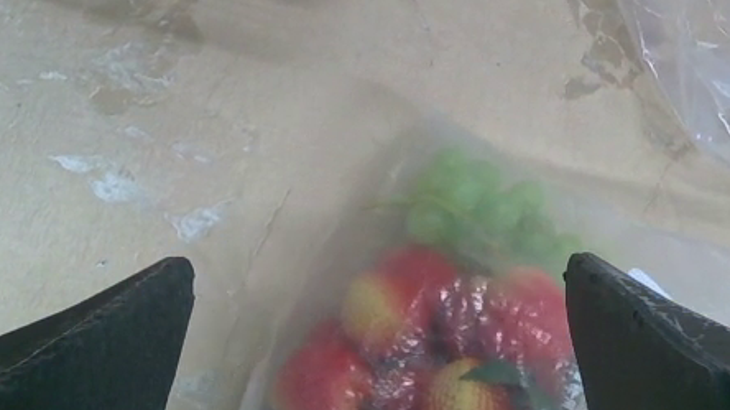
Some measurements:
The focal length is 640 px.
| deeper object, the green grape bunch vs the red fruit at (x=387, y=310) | The green grape bunch. |
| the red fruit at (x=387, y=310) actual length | 4.9 centimeters. |
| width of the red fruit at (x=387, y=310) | 3.2 centimeters. |
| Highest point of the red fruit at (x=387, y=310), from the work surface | 7.9 centimeters. |
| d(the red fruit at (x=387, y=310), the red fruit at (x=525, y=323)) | 5.3 centimeters. |
